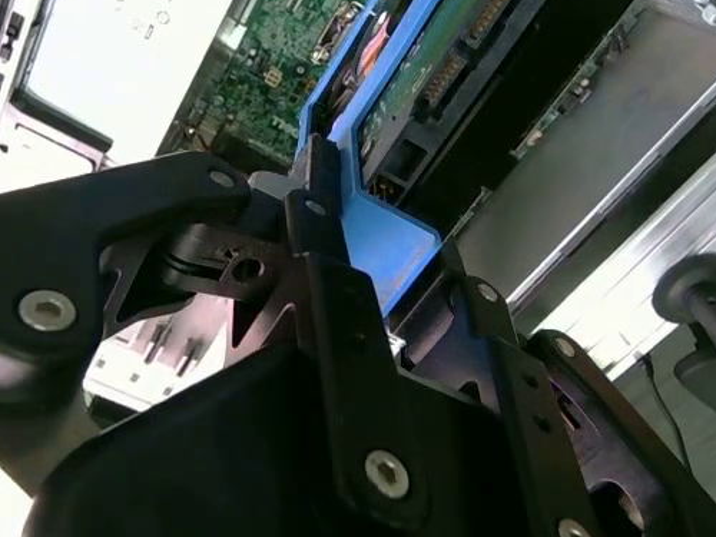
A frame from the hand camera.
In terms of distance to the camera, which is greater: the surface at (x=440, y=477) or the surface at (x=287, y=19)? Answer in JSON. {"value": "surface at (x=287, y=19)"}
In terms of distance to the camera, which is greater: the surface at (x=291, y=95) or the surface at (x=198, y=476)? Answer in JSON. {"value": "surface at (x=291, y=95)"}
In terms of distance to the camera, which is greater: the surface at (x=259, y=496) or the surface at (x=394, y=178)? Answer in JSON. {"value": "surface at (x=394, y=178)"}
Are the camera and the surface at (x=226, y=437) separated by more than 30 mm? Answer in JSON. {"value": true}
Using depth, how far is the surface at (x=440, y=477) from the surface at (x=394, y=178), in millimeters? Answer in JSON. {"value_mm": 76}
